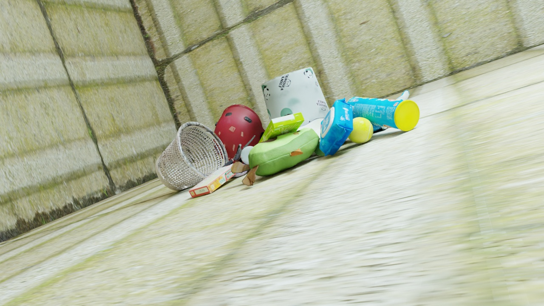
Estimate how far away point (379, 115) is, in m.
0.945
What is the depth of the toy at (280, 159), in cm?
98.0
